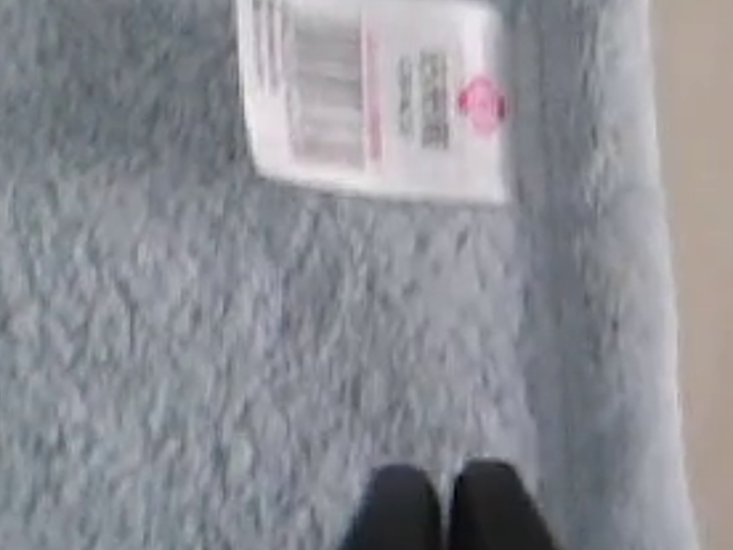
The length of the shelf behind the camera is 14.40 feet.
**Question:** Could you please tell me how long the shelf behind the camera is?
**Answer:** The shelf behind the camera is 14.40 feet long.

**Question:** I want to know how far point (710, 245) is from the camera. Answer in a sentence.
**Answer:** The camera's distance to point (710, 245) comes out to 0.207 meters.

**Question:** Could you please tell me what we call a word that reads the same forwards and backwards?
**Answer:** A palindrome

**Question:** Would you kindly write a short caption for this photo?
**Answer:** A blurry close-up of fluffy grey-blue fabric with a white printed label, seen above two dark gripper tips.

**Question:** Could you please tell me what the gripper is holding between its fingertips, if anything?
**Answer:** Nothing that can be seen

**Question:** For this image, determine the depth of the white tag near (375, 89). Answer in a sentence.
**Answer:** The depth of the white tag near (375, 89) is 0.207 meters.

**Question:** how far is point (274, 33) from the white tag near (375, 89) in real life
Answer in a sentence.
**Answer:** The straight-line distance between the white tag near (375, 89) and point (274, 33) is 0.018 meters.

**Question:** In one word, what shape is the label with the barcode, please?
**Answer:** Rectangular

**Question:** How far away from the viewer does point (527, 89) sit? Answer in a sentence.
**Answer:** The z-distance from the camera to point (527, 89) is 0.209 meters.

